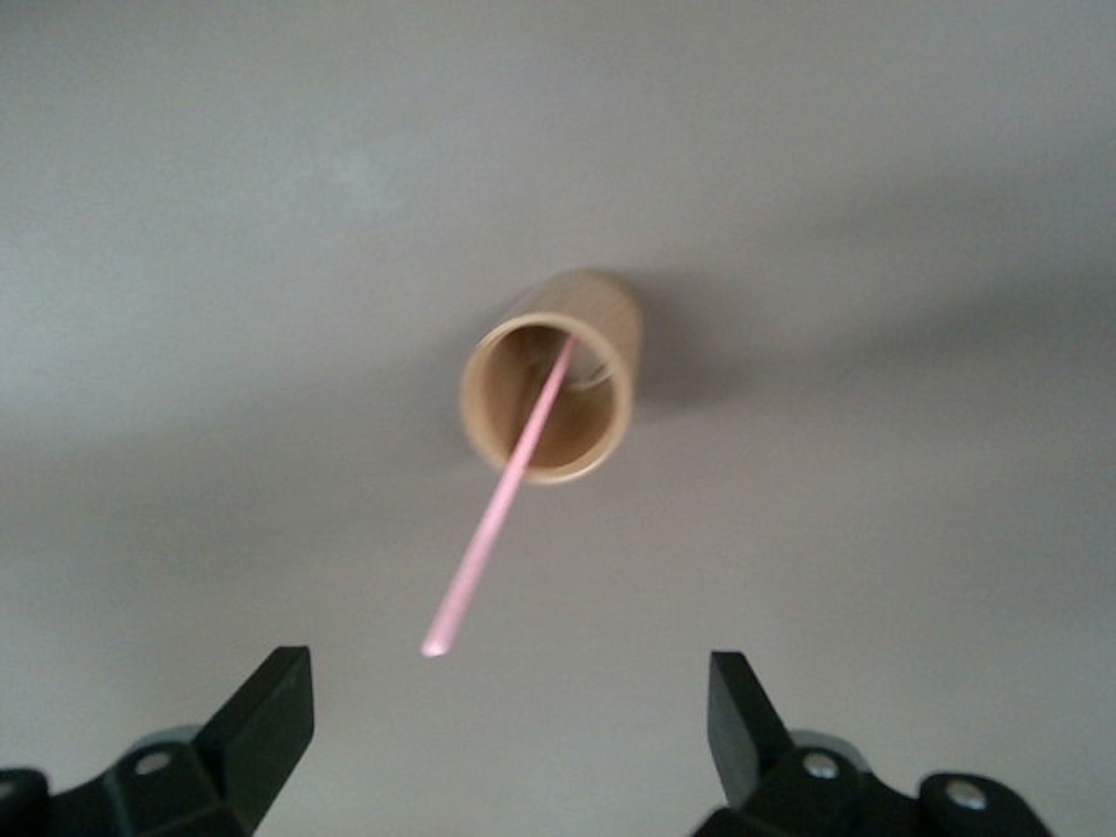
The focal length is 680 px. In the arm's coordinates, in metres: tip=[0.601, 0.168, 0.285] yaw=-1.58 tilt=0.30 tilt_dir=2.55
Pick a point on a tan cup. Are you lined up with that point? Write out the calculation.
Tan cup: pixel (586, 304)
Where the gripper would land: (615, 356)
Error right in the image ≈ -0.007 m
Error up in the image ≈ 0.051 m
Image right, in the arm's axes = (cos(yaw), sin(yaw)) = (cos(-1.58), sin(-1.58)) = (-0.009, -1.000)
Image up, in the arm's axes = (-sin(yaw), cos(yaw)) = (1.000, -0.009)
Move = error right × image right + error up × image up = -0.007 × (-0.009, -1.000) + 0.051 × (1.000, -0.009) = (0.051, 0.007) m
New position = tip + move = (0.601, 0.168) + (0.051, 0.007) = (0.652, 0.175) m
Length of the move = √(0.051² + 0.007²) = 0.051 m
Lined up (within 0.02 m)? 0.051 ≥ 0.02, so no
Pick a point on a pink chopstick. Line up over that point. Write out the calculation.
Pink chopstick: pixel (447, 619)
Where the gripper would land: (615, 356)
Error right in the image ≈ -0.053 m
Error up in the image ≈ -0.064 m
Image right, in the arm's axes = (cos(yaw), sin(yaw)) = (cos(-1.58), sin(-1.58)) = (-0.009, -1.000)
Image up, in the arm's axes = (-sin(yaw), cos(yaw)) = (1.000, -0.009)
Move = error right × image right + error up × image up = -0.053 × (-0.009, -1.000) + (-0.064) × (1.000, -0.009) = (-0.064, 0.054) m
New position = tip + move = (0.601, 0.168) + (-0.064, 0.054) = (0.537, 0.222) m
Length of the move = √((-0.064)² + 0.054²) = 0.084 m
Lined up before moving (within 0.02 m)? 0.084 ≥ 0.02, so no
